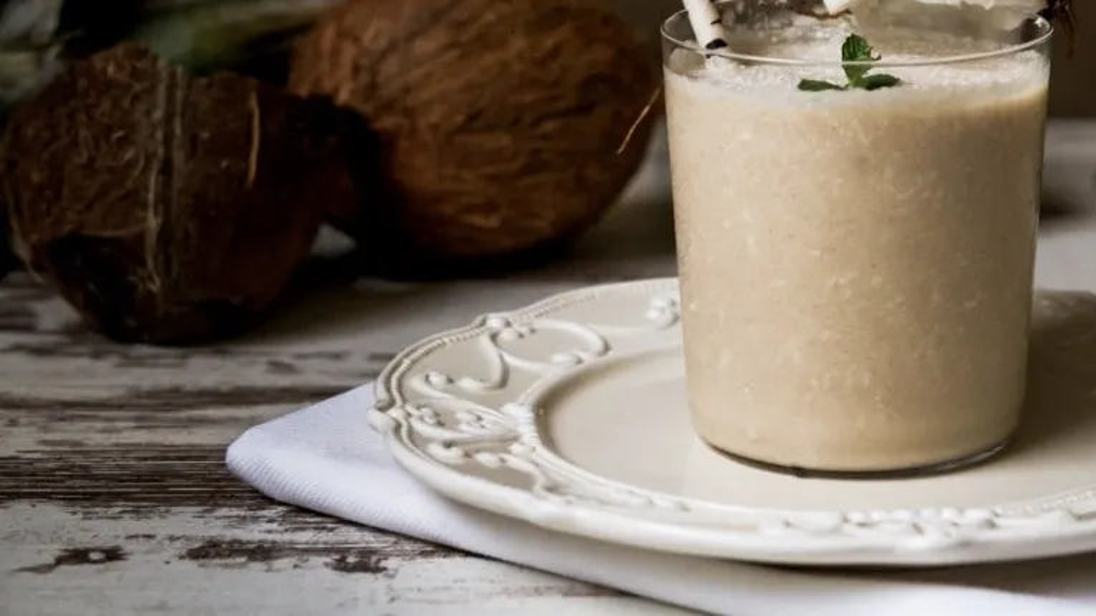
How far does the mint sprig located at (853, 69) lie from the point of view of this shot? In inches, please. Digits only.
25.5
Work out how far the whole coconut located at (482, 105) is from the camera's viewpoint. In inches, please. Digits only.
33.6
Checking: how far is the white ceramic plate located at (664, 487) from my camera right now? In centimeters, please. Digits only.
64.5
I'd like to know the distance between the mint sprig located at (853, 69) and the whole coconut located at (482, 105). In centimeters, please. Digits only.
23.1
